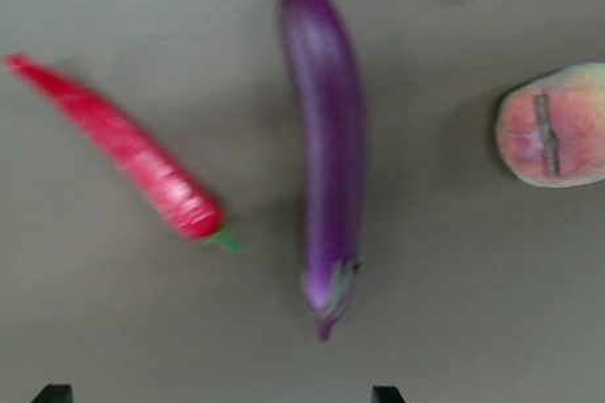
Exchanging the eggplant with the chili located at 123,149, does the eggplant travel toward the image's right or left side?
left
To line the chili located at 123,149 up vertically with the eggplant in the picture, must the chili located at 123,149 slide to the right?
yes
